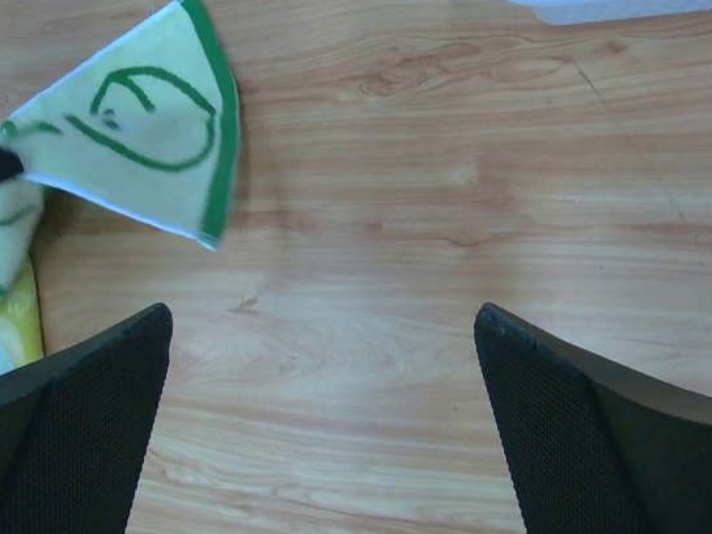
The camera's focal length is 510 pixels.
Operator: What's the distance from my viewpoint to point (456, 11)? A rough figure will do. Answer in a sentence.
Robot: Point (456, 11) is at a depth of 34 centimetres.
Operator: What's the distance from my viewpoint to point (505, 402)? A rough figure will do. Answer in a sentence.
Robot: Point (505, 402) is at a depth of 13 centimetres.
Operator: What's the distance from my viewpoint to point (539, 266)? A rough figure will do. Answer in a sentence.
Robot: Point (539, 266) is at a depth of 32 centimetres.
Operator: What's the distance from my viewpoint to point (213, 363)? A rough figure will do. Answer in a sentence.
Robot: Point (213, 363) is at a depth of 37 centimetres.
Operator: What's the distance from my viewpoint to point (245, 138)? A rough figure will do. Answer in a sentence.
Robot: Point (245, 138) is at a depth of 37 centimetres.
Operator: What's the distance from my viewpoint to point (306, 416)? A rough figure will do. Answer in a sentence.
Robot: Point (306, 416) is at a depth of 35 centimetres.
